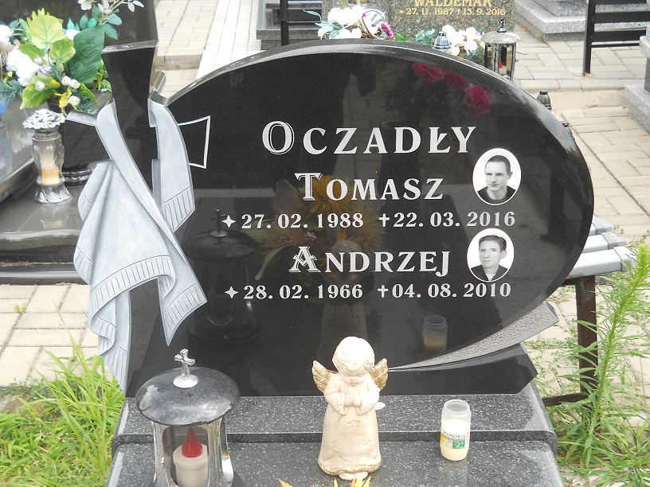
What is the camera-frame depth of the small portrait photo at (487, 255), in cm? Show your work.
Edges: (489, 228), (489, 281)
True span across the view ≈ 9.2 cm
Span in the image = 281 - 228 = 53 px
Focal length ≈ 1050 px
Distance = focal length * true span / span in the image = 1050 * 9.2 / 53 = 182.3 cm
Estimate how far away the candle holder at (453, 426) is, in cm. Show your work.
Edges: (456, 398), (454, 461)
True span across the view ≈ 10.6 cm
Span in the image = sqrt((456 - 454)^2 + (461 - 398)^2) = 63 px
Distance = focal length * true span / span in the image = 1050 * 10.6 / 63 = 176.7 cm
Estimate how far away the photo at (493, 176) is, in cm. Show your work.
Edges: (496, 148), (496, 205)
True span across the view ≈ 9.6 cm
Span in the image = 205 - 148 = 57 px
Distance = focal length * true span / span in the image = 1050 * 9.6 / 57 = 176.8 cm
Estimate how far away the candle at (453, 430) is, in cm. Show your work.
Edges: (456, 398), (454, 461)
True span across the view ≈ 10.6 cm
Span in the image = sqrt((456 - 454)^2 + (461 - 398)^2) = 63 px
Distance = focal length * true span / span in the image = 1050 * 10.6 / 63 = 176.7 cm
